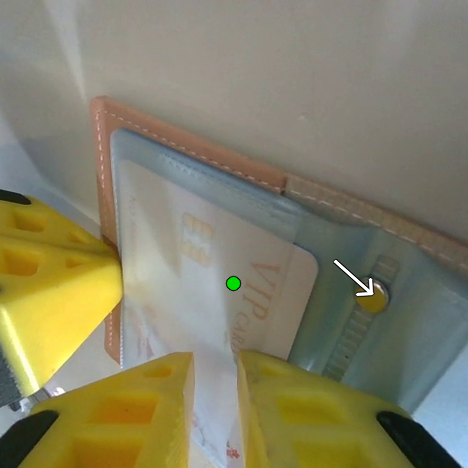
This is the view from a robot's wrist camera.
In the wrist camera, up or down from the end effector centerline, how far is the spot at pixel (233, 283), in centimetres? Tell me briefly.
Around 2.4 cm up, I think.
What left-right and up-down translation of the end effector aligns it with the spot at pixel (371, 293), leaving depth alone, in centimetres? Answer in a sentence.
The offset is 2.7 cm to the right and 3.3 cm up.
